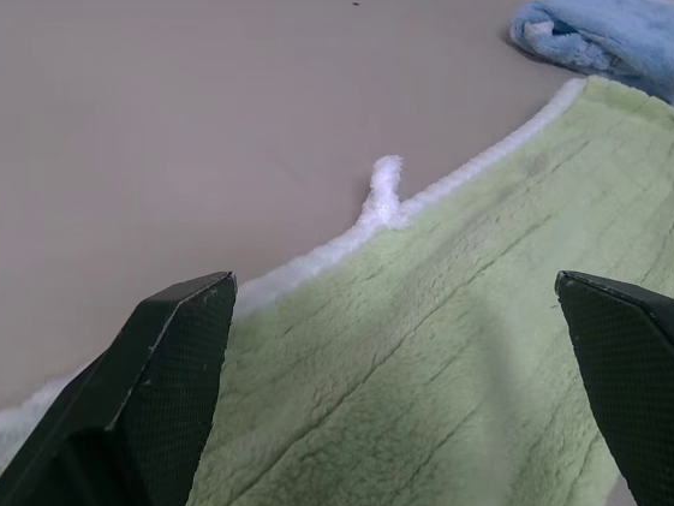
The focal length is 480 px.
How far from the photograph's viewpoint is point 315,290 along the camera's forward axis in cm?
14.5

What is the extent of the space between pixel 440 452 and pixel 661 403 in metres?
0.065

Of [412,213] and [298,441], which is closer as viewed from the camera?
[298,441]

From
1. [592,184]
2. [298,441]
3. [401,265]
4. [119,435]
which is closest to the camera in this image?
[119,435]

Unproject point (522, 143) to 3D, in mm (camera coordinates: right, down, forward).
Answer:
(99, -58, 244)

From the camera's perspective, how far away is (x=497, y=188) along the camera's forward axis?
21.0 cm

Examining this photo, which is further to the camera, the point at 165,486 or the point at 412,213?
the point at 412,213

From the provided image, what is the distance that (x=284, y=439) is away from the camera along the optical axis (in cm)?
10.6

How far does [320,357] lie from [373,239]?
0.194 feet

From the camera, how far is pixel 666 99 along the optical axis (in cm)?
36.2

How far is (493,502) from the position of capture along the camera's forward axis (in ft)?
0.378

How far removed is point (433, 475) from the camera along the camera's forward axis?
0.115m

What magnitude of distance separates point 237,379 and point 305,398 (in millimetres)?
17

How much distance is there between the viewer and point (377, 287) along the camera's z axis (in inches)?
5.99

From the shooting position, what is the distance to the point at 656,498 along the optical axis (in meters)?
0.068

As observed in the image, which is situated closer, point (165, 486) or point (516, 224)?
point (165, 486)

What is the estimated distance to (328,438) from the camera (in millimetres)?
109

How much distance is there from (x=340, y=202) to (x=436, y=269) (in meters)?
0.058

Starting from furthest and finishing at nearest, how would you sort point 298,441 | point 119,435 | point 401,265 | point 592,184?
point 592,184 → point 401,265 → point 298,441 → point 119,435

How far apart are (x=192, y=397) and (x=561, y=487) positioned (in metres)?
0.102

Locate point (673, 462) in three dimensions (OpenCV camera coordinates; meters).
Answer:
(0.048, 0.030, 0.064)

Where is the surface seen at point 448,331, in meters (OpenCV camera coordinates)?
(0.035, 0.024, 0.143)
